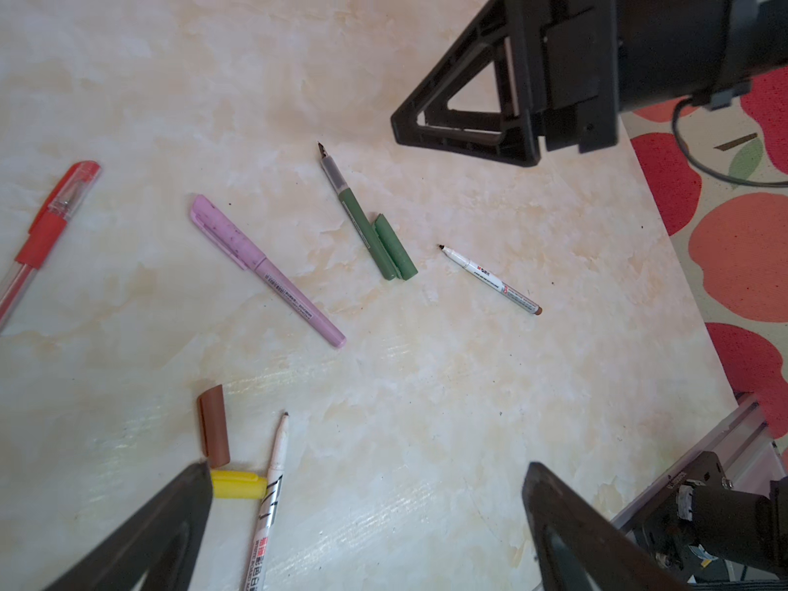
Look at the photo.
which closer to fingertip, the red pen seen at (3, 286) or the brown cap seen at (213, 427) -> the brown cap
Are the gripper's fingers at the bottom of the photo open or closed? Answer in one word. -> Open
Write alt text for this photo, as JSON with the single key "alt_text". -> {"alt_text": "Pens, markers and loose caps scattered on a pale marbled surface, with black robot parts at the edges of the view."}
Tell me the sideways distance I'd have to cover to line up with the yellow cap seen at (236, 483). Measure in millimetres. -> left 72 millimeters
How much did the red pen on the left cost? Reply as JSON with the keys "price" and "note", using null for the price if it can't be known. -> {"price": null, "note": "The photo doesn't show what the pen cost, so I can't tell."}
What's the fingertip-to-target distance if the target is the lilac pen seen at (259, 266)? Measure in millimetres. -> 166 millimeters
